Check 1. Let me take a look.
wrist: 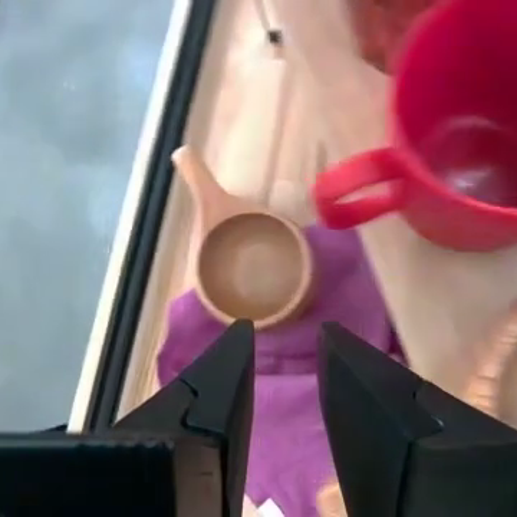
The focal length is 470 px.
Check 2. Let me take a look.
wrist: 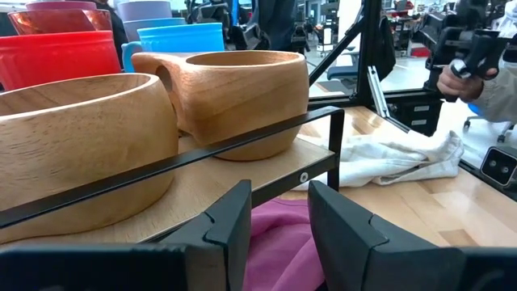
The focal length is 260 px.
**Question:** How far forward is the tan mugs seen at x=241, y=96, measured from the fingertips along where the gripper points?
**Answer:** 53 mm

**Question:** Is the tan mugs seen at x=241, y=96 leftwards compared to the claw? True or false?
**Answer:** true

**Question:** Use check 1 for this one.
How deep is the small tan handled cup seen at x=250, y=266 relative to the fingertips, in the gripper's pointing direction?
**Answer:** 266 mm

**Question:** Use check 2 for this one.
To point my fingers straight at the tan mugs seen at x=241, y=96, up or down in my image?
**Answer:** up

